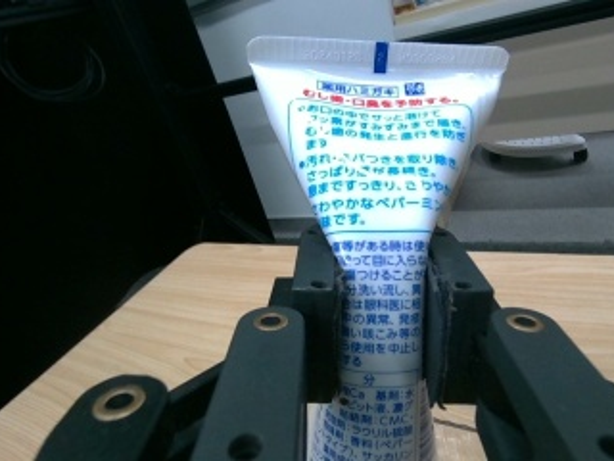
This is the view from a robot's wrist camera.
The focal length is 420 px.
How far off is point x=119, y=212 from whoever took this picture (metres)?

about 1.363 metres

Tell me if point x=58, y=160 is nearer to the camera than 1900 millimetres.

yes

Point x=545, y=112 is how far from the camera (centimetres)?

about 111.3 centimetres

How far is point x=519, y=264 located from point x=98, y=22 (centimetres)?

about 137.4 centimetres

